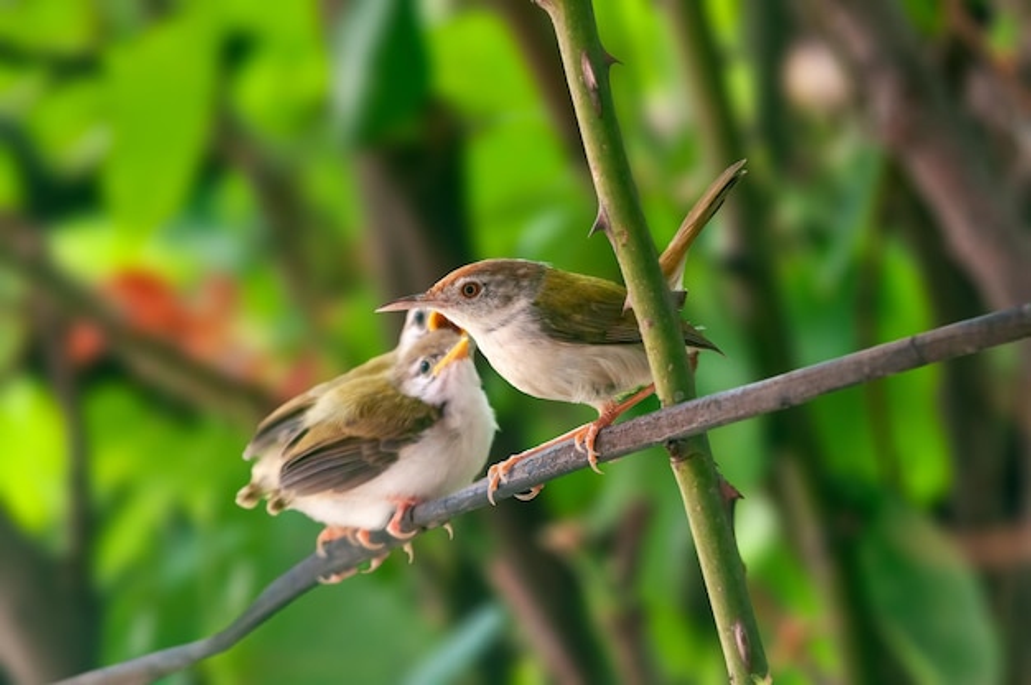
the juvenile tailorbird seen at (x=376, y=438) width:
42 mm
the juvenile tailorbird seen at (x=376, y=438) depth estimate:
517 mm
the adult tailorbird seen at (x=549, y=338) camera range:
451 mm
